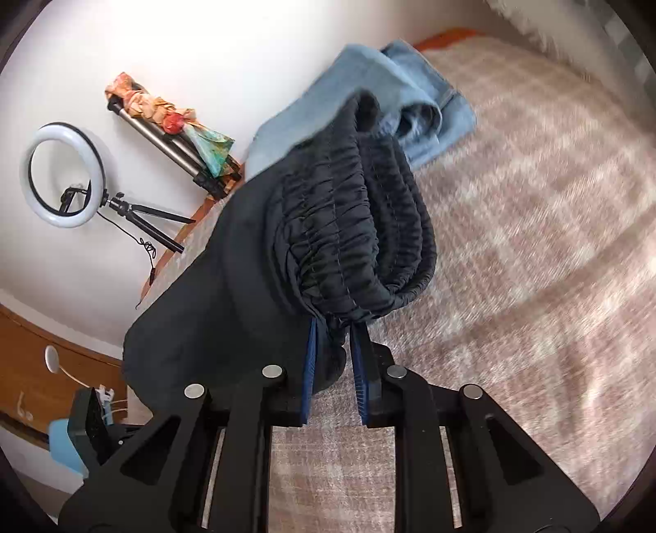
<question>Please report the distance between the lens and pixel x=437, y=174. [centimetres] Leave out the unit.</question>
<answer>16.2</answer>
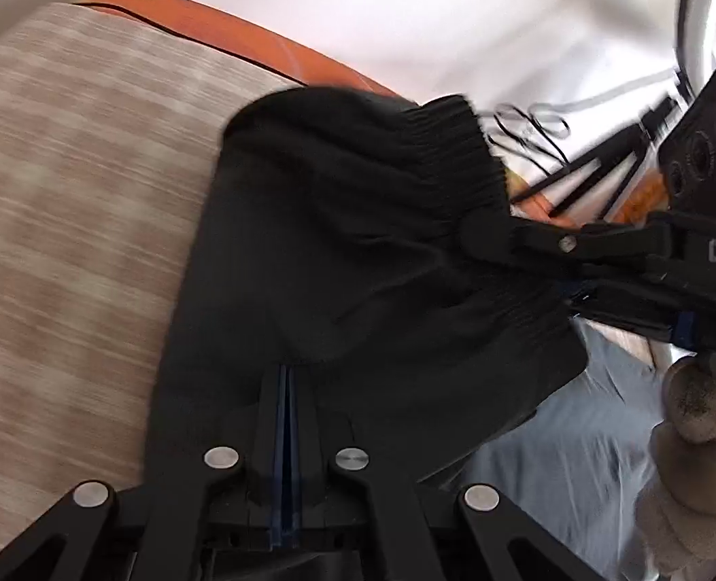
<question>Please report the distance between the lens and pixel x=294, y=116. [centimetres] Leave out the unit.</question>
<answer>16.3</answer>
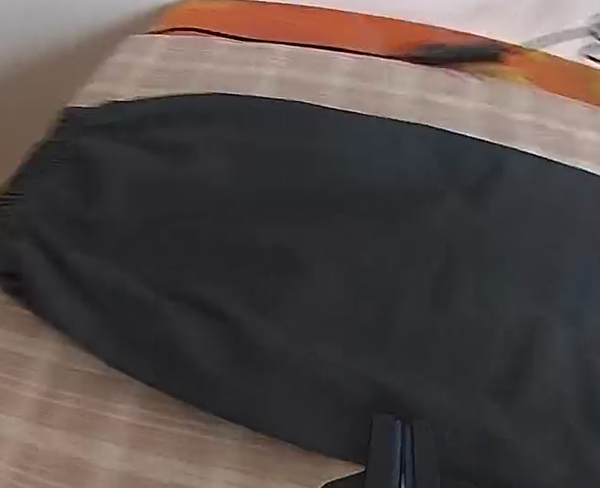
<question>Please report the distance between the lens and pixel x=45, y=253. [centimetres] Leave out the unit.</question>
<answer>25.5</answer>
